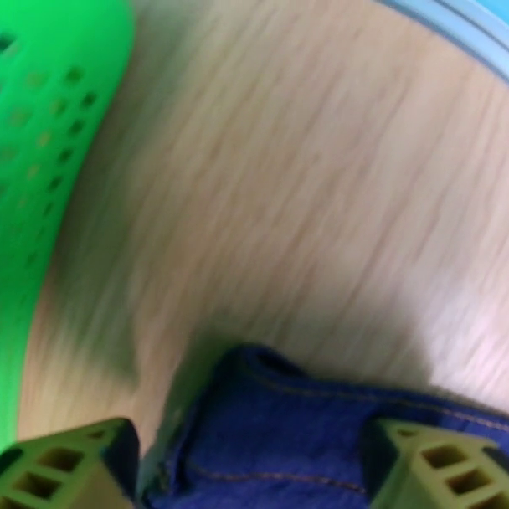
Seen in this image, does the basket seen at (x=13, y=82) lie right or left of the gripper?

left

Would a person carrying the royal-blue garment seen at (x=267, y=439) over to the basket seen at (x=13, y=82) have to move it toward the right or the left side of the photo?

left

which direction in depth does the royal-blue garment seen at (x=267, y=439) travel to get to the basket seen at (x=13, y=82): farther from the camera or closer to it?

closer

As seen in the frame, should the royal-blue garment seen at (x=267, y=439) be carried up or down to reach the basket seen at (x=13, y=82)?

up

